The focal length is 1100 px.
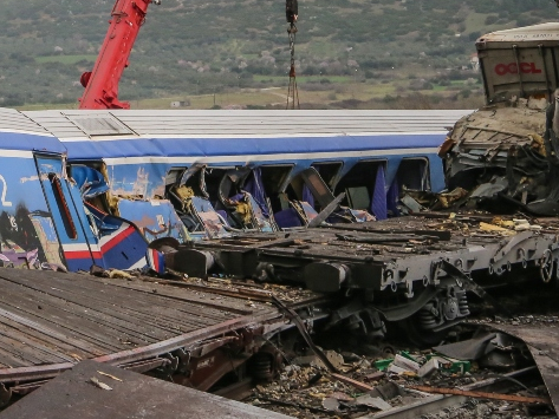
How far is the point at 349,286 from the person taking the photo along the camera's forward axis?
10.7 m

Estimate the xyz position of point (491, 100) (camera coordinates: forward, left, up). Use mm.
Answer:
(17440, -3236, 1686)

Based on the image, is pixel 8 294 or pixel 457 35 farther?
pixel 457 35

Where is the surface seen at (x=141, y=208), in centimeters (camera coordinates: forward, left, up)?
(1418, 179, 1)

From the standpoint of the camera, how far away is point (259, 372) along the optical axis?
9631mm

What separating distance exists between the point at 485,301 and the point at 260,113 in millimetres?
5773

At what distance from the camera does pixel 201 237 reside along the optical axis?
15.0 m

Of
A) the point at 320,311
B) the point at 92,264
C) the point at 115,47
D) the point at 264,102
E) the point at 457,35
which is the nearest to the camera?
the point at 320,311

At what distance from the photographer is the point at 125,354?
23.2ft

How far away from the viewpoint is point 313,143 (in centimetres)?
1756

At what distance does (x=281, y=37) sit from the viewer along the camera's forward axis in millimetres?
57137

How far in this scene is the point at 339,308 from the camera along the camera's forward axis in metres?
11.0

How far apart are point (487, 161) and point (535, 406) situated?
7.22 metres

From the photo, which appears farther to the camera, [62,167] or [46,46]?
[46,46]

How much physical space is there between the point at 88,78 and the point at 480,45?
20.7 feet

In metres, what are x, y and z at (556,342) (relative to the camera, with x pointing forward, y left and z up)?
(10.26, -2.45, -1.19)

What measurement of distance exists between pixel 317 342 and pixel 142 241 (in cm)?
356

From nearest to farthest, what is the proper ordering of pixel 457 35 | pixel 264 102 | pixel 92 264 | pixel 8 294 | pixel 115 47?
pixel 8 294
pixel 92 264
pixel 115 47
pixel 264 102
pixel 457 35

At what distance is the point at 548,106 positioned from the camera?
15.1m

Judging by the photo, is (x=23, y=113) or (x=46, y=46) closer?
(x=23, y=113)

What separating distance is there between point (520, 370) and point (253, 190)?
7323 millimetres

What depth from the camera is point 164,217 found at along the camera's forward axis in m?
14.4

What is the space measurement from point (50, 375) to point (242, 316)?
10.0 ft
